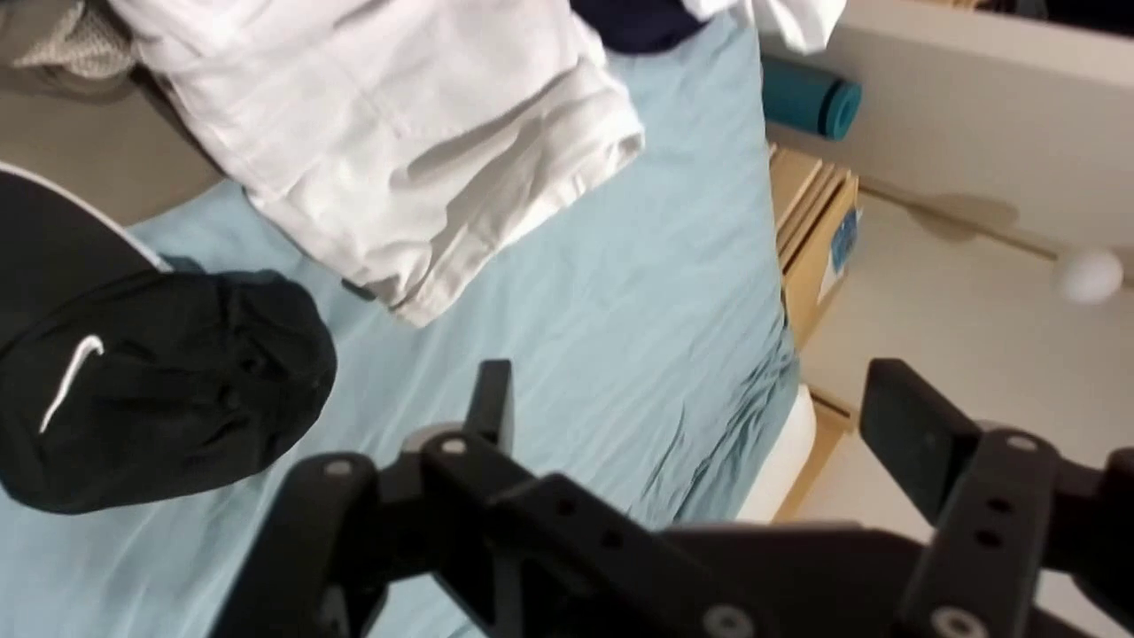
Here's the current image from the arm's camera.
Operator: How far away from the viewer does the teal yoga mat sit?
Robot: 190.4 centimetres
